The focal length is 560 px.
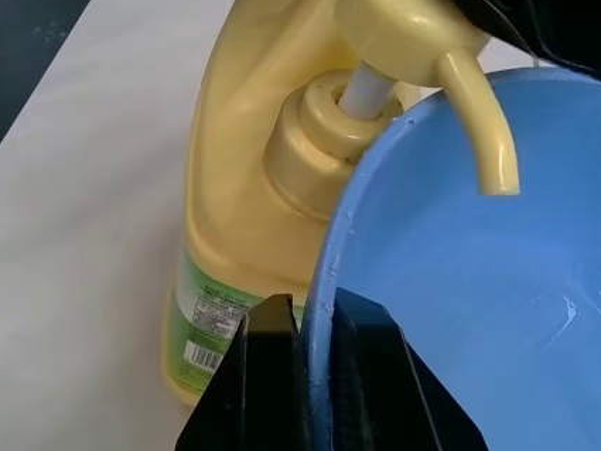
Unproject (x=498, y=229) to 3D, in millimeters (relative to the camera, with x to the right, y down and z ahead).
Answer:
(49, 1, 140)

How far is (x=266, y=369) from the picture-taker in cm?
6.9

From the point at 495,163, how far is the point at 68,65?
0.321m

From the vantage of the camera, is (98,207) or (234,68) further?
(98,207)

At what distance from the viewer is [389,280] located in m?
0.126

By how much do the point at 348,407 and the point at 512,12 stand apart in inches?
2.42

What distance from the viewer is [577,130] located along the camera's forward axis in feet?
0.422

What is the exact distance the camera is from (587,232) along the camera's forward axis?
0.146 metres

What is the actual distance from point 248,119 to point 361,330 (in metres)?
0.096

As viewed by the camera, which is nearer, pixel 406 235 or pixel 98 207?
pixel 406 235

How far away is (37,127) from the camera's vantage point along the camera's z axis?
307 millimetres

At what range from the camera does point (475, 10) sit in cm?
9.2

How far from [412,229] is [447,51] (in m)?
0.043

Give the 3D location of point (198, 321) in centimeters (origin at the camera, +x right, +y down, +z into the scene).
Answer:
(-3.4, 3.2, 18.2)

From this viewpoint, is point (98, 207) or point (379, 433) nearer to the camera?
point (379, 433)

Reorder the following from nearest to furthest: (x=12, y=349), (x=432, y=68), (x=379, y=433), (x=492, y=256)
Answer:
(x=379, y=433) < (x=432, y=68) < (x=492, y=256) < (x=12, y=349)

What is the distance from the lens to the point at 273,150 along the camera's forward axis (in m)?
0.143

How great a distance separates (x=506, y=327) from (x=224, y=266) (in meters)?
0.077

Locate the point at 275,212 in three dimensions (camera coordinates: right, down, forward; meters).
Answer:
(-0.007, -0.003, 0.153)

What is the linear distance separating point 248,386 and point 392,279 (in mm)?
66

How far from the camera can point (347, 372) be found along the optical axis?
0.240 feet

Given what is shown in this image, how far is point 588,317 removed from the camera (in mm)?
146

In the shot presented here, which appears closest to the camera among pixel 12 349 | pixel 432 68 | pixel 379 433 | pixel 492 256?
pixel 379 433
